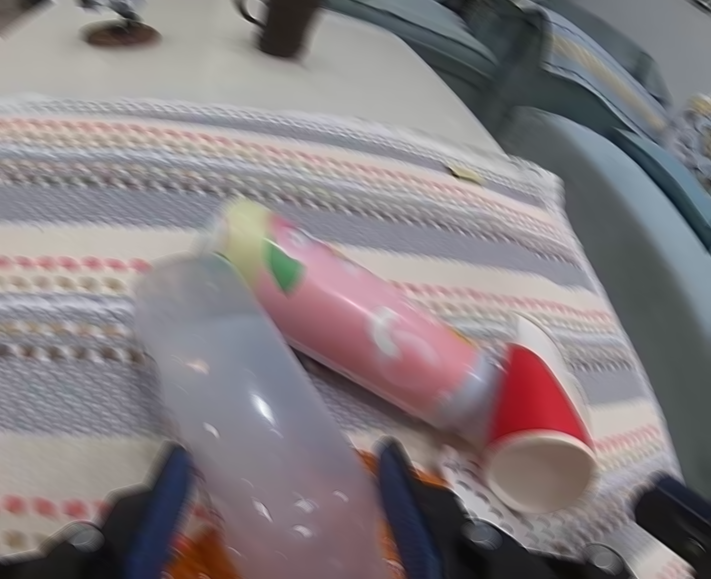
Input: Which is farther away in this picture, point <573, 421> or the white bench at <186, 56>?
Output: The white bench at <186, 56>
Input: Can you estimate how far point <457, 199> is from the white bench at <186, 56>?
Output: 330 millimeters
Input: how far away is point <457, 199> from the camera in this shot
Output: 387 millimeters
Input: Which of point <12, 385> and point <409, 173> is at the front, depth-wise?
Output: Point <12, 385>
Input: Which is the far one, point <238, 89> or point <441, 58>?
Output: Point <441, 58>
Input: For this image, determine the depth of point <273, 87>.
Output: 421 millimeters
